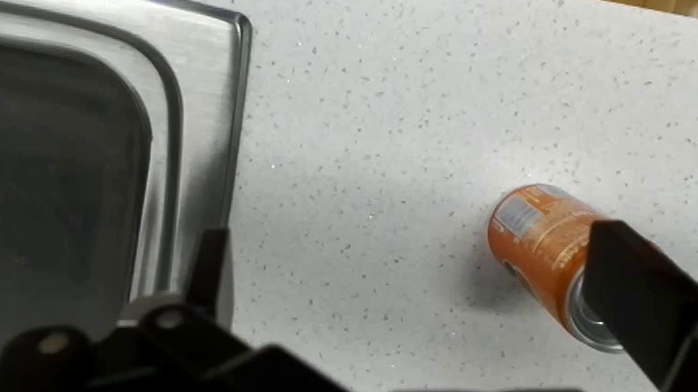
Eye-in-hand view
Q: Any can in view? Answer in JSON.
A: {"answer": true}
Q: Kindly provide the distance between pixel (616, 183) and pixel (27, 245). In metres, please. Answer in JSON.
A: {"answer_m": 0.403}
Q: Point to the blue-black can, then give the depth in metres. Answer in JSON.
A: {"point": null, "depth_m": null}
